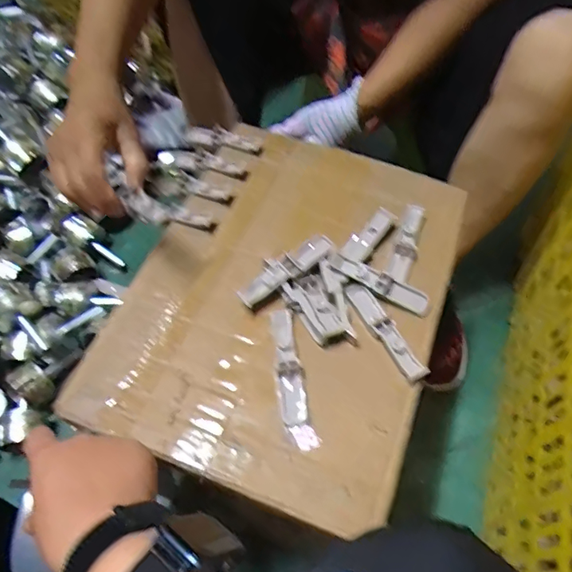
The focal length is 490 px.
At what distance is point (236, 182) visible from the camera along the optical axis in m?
0.519

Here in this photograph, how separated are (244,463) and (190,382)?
82 mm

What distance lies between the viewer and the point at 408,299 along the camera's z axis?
1.487 feet

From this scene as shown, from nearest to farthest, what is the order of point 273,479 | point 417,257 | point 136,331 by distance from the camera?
point 273,479 → point 136,331 → point 417,257

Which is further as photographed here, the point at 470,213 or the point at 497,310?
the point at 497,310

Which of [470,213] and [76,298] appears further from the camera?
[76,298]

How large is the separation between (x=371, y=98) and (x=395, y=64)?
0.152ft

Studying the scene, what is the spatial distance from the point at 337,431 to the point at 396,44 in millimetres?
471

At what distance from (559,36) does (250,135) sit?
325mm

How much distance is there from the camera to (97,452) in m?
0.329

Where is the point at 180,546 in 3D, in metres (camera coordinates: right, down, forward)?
(-0.055, 0.135, 0.257)

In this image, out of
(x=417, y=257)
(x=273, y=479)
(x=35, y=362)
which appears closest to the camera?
(x=273, y=479)

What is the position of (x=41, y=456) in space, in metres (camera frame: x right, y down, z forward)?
(-0.163, 0.113, 0.330)

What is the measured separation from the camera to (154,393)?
0.411m

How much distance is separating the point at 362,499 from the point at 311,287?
0.584 ft

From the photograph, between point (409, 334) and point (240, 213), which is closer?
point (409, 334)

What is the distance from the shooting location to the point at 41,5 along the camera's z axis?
1.009 metres

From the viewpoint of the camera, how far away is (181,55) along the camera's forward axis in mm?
627

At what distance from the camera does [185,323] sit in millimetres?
443

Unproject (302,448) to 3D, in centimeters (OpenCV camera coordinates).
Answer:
(1.3, 12.6, 38.3)

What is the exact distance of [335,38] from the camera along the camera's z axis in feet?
2.218

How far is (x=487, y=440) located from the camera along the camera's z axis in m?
0.689

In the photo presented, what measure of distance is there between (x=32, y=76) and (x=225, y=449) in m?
0.798
